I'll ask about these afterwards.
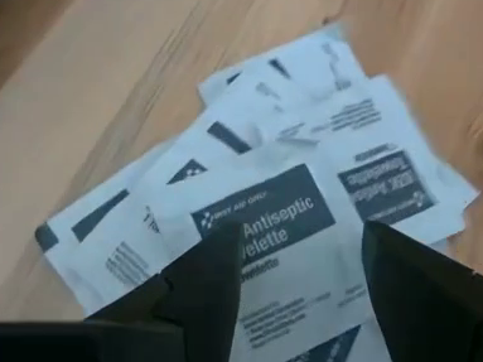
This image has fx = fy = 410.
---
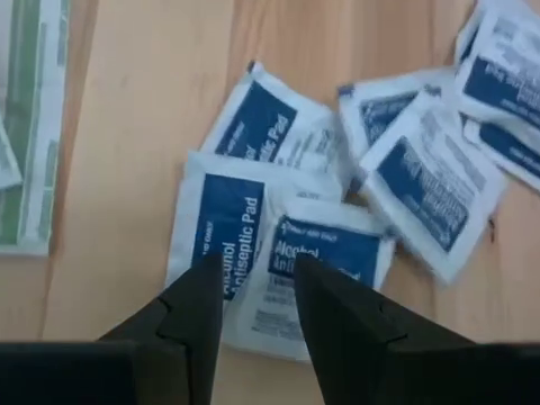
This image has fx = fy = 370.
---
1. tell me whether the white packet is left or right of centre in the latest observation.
right
